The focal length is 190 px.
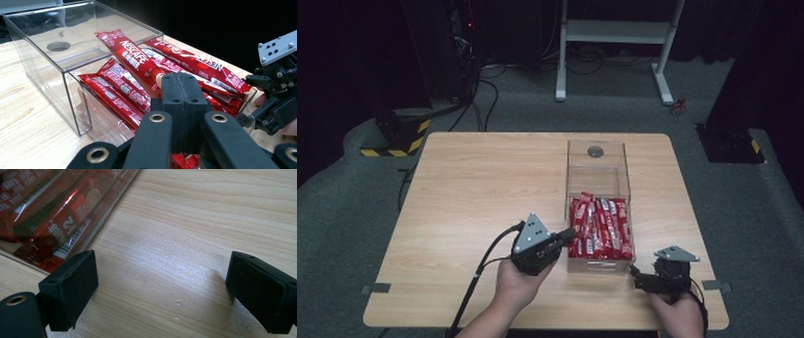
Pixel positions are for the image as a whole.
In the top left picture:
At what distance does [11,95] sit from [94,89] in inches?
7.74

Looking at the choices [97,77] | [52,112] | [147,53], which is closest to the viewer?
[97,77]

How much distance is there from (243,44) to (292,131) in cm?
69.4

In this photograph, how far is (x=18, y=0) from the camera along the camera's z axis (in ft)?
4.923

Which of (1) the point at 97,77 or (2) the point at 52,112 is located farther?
(2) the point at 52,112

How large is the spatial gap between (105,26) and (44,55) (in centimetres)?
17.8

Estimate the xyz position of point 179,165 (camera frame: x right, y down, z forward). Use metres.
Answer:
(0.023, 0.061, 0.141)

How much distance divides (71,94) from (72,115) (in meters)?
0.034

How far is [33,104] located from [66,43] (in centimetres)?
14.0

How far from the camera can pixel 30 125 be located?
0.268 metres

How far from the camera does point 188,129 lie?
0.082 meters

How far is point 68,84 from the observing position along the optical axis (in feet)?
0.658

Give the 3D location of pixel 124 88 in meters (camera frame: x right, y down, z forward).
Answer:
(-0.025, 0.004, 0.201)

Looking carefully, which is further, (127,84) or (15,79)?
(15,79)

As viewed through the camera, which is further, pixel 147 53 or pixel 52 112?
pixel 52 112

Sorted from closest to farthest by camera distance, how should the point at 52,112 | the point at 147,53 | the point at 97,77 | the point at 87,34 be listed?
the point at 97,77 < the point at 147,53 < the point at 52,112 < the point at 87,34

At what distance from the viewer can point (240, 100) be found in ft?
0.654

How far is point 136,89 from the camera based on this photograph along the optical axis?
19.8 centimetres

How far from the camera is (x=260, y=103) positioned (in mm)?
287

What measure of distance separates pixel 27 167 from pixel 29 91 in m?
0.139

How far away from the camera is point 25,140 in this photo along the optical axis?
9.88 inches

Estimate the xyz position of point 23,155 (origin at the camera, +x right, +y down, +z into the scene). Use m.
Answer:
(-0.150, 0.085, 0.235)

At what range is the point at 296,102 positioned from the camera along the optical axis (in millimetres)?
223
